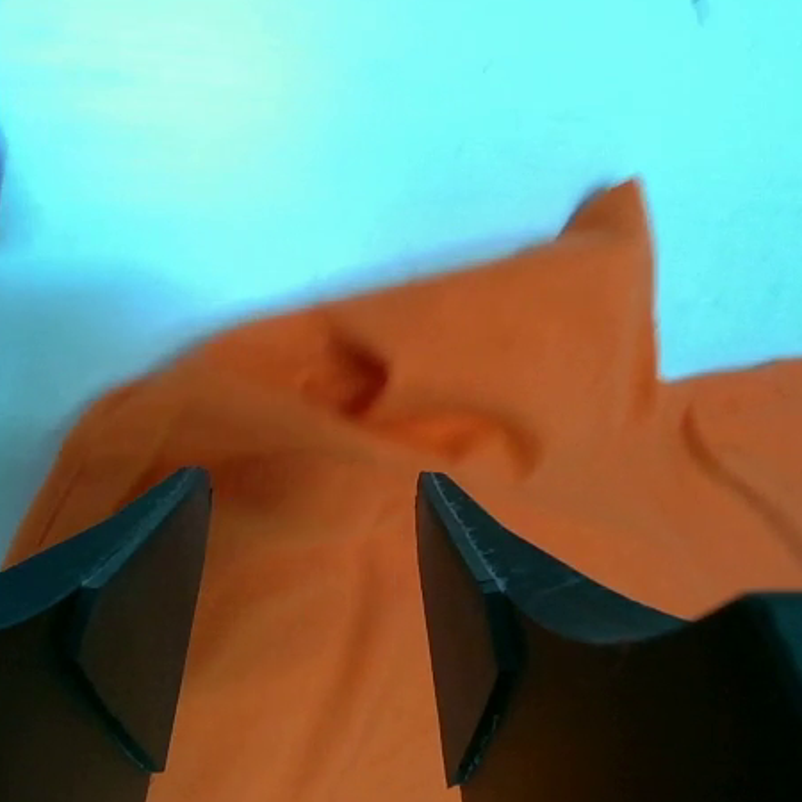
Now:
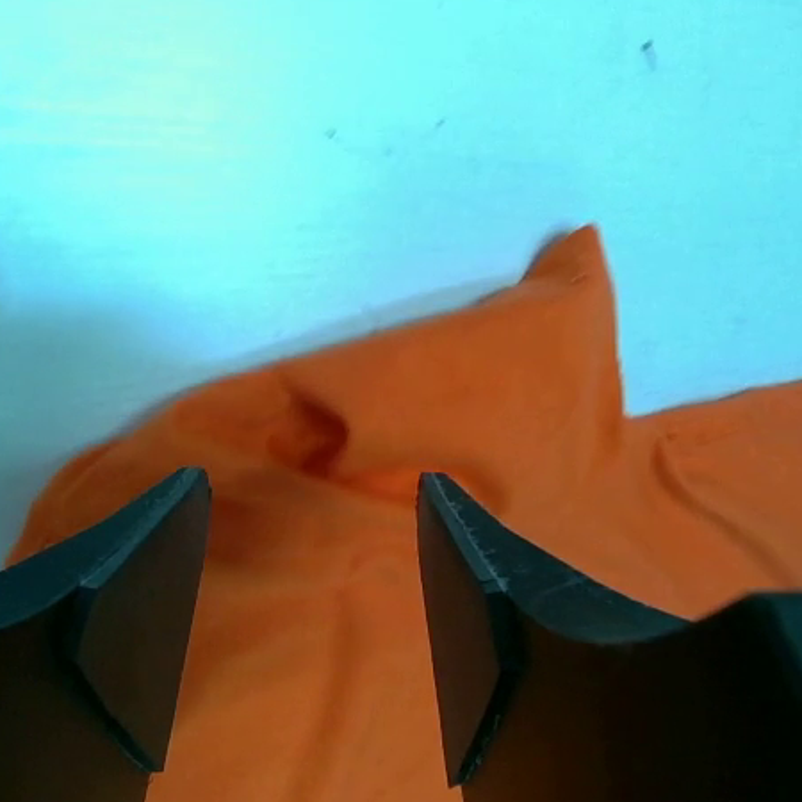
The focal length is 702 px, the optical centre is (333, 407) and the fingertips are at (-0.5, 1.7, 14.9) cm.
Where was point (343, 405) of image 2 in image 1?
[381, 348]
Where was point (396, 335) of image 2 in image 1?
[434, 283]
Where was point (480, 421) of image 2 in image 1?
[518, 371]
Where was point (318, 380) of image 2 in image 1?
[356, 322]
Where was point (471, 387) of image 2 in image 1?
[508, 339]
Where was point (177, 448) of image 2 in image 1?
[209, 391]
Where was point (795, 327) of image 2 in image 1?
out of view
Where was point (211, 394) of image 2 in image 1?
[246, 336]
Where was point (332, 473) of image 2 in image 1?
[367, 418]
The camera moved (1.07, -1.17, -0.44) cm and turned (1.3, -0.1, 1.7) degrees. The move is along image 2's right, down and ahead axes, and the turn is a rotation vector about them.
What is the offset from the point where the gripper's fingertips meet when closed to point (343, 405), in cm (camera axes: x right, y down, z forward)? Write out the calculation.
In image 1: (381, 348)
Lens distortion: small
With the camera's turn undone = (381, 348) rotated by (-1.3, 0.1, -1.7) degrees = (381, 363)
Shift in y = 363 - 405 = -42 px
Pixels from centre = 363 - 407 = -44 px
Depth = (focal length * move down - pixels from centre * move ahead) / shift = (702 * (-1.17) - (-44) * (-0.44)) / (-42) = (-821.34 - 19.36) / (-42) = -840.7 / (-42) = 20.0 cm
Right of the camera = (x - centre x) * depth / focal length = (343 - 333) * 20.0 / 702 = 0.3 cm
Down from the camera = (y - centre y) * depth / focal length = (405 - 407) * 20.0 / 702 = -0.1 cm
Offset = (right, down, depth) - fingertips = (0.3, -0.1, 20.0) - (-0.5, 1.7, 14.9) = (0.8, -1.8, 5.1) cm
Between the fingers? no
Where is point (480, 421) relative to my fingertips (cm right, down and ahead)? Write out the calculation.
In image 1: (518, 371)
Lens distortion: small
With the camera's turn undone = (518, 371) rotated by (-1.3, 0.1, -1.7) degrees = (518, 381)
Shift in y = 381 - 421 = -40 px
Pixels from centre = 381 - 407 = -26 px
Depth = (focal length * move down - pixels from centre * move ahead) / shift = (702 * (-1.17) - (-26) * (-0.44)) / (-40) = (-821.34 - 11.44) / (-40) = -832.78 / (-40) = 20.8 cm
Right of the camera = (x - centre x) * depth / focal length = (480 - 333) * 20.8 / 702 = 4.4 cm
Down from the camera = (y - centre y) * depth / focal length = (421 - 407) * 20.8 / 702 = 0.4 cm
Offset = (right, down, depth) - fingertips = (4.4, 0.4, 20.8) - (-0.5, 1.7, 14.9) = (4.9, -1.3, 5.9) cm
Between the fingers? no
